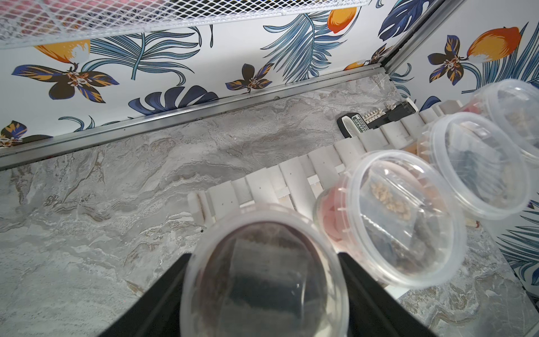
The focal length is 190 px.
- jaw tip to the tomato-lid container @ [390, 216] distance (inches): 2.9
